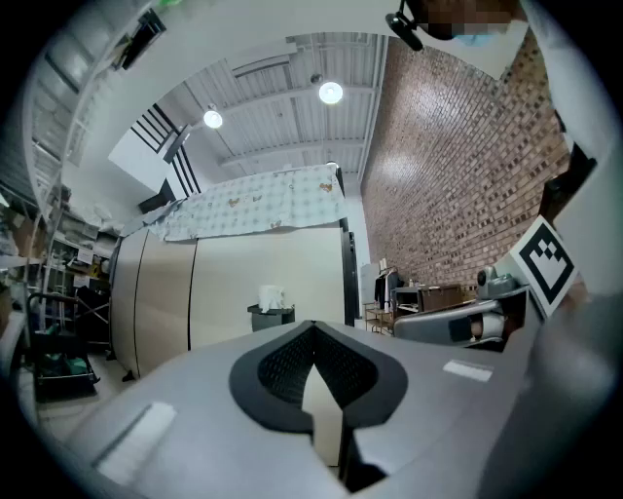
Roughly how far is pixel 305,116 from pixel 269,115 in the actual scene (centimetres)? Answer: Around 113 centimetres
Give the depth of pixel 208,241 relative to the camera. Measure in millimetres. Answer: Around 808 millimetres
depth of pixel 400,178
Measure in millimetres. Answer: Around 2681 millimetres
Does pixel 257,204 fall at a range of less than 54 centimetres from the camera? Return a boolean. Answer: False
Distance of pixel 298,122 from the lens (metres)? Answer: Around 3.91 metres
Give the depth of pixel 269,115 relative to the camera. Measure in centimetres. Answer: Around 357 centimetres
